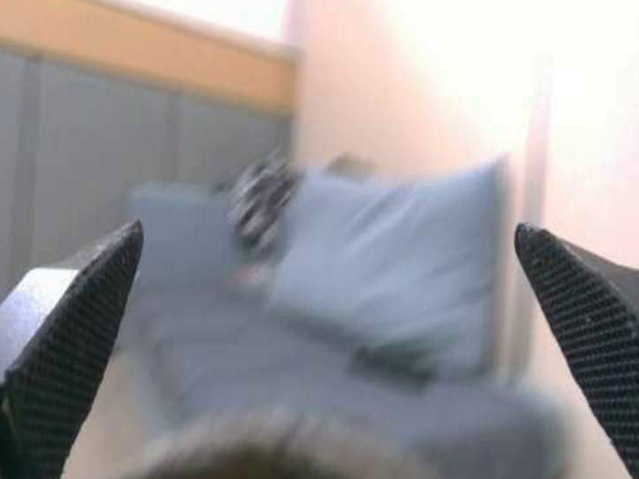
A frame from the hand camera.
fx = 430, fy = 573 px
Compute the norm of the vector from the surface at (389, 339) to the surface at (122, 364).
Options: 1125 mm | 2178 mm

1125 mm

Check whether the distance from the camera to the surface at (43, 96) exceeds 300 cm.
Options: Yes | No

No

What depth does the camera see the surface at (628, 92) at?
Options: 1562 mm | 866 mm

866 mm

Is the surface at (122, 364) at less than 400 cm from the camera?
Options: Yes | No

Yes

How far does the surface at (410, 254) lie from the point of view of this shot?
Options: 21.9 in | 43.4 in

43.4 in

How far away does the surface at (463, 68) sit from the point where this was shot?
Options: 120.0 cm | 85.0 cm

120.0 cm

